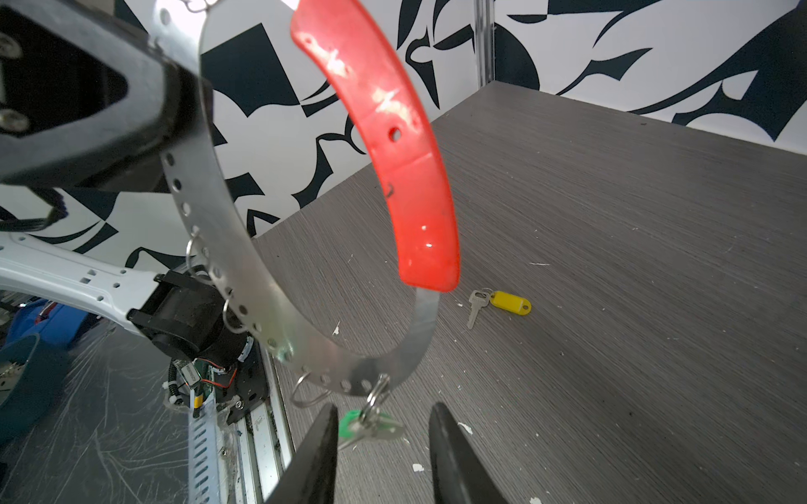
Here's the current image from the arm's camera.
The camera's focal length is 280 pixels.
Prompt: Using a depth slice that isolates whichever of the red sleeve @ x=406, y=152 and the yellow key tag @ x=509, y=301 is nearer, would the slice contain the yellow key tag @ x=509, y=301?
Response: No

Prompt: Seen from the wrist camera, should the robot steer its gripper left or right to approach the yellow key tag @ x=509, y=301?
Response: Right

